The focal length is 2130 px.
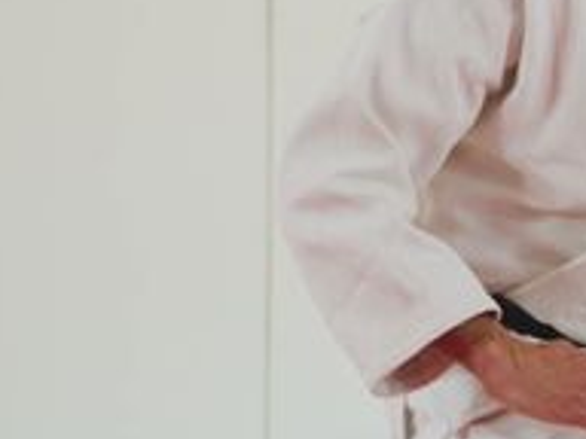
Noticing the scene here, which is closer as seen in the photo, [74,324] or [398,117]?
[398,117]

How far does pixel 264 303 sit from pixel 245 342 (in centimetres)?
13

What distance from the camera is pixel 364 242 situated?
7.47 ft

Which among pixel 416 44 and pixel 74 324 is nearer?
pixel 416 44

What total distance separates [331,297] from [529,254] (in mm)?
323

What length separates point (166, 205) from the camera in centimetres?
632

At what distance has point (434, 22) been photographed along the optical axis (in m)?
2.44

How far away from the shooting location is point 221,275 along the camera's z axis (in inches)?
251

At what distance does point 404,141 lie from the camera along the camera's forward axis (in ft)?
7.83

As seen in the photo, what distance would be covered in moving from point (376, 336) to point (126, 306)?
4016 mm

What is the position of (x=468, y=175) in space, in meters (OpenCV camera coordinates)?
(0.21, -0.05, 2.55)

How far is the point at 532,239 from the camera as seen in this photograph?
2.52 metres

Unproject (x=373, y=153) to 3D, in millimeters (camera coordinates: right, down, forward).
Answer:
(88, -72, 2338)

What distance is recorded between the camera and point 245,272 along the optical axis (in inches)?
253

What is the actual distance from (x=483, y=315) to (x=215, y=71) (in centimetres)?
421

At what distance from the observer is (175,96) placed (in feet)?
20.9

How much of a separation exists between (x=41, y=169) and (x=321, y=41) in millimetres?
978

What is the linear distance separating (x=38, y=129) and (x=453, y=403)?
12.6 ft

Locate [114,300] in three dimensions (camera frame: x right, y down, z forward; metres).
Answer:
(-0.51, 0.23, 6.22)

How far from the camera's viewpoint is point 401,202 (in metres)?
2.31

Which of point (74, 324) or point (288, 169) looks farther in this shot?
point (74, 324)
